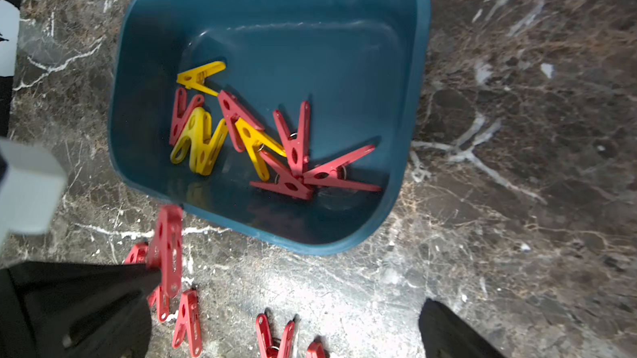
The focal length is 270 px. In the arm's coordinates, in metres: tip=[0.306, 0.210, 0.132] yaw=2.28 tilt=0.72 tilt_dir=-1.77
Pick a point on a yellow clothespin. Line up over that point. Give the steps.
Yellow clothespin: at (191, 78)
Where the gripper would land: (362, 244)
Error right in the picture ≈ -0.159 m
Error up in the picture ≈ 0.136 m
Picture right, in the arm's axes = (cos(yaw), sin(yaw)) = (cos(2.28), sin(2.28)) = (-0.651, 0.759)
Picture up, in the arm's axes = (-sin(yaw), cos(yaw)) = (-0.759, -0.651)
Move = error right × picture right + error up × picture up = -0.159 × (-0.651, 0.759) + 0.136 × (-0.759, -0.651) = (0.000, -0.209) m
New position = tip + move = (0.306, 0.210) + (0.000, -0.209) = (0.306, 0.001) m
Distance to move = √(0.000² + (-0.209)²) = 0.209 m
Lined up already (within 0.02 m)? 0.209 ≥ 0.02, so no
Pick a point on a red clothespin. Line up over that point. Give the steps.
Red clothespin: at (275, 357)
Where the gripper would land: (362, 244)
Error right in the picture ≈ -0.070 m
Error up in the picture ≈ -0.090 m
Picture right, in the arm's axes = (cos(yaw), sin(yaw)) = (cos(2.28), sin(2.28)) = (-0.651, 0.759)
Picture up, in the arm's axes = (-sin(yaw), cos(yaw)) = (-0.759, -0.651)
Move = error right × picture right + error up × picture up = -0.070 × (-0.651, 0.759) + (-0.090) × (-0.759, -0.651) = (0.114, 0.005) m
New position = tip + move = (0.306, 0.210) + (0.114, 0.005) = (0.420, 0.215) m
Distance to move = √(0.114² + 0.005²) = 0.114 m
Lined up already (within 0.02 m)? 0.114 ≥ 0.02, so no
